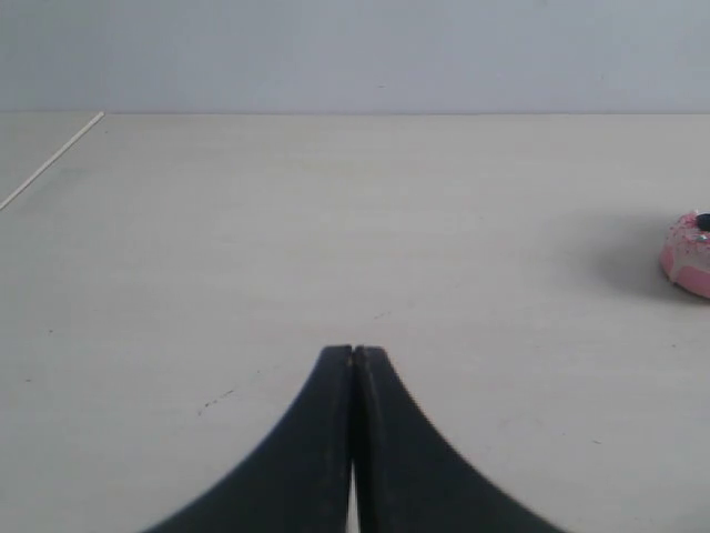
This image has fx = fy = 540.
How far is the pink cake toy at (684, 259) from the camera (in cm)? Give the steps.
Actual span ≈ 5.0 cm
Edges: (684, 215), (684, 289)
Apparent span = 289 − 215 = 74 px
Depth = focal length × actual span / apparent span = 540 × 5.0 / 74 = 36.5 cm
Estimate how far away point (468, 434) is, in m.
0.29
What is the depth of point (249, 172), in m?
0.56
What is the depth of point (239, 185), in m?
0.54
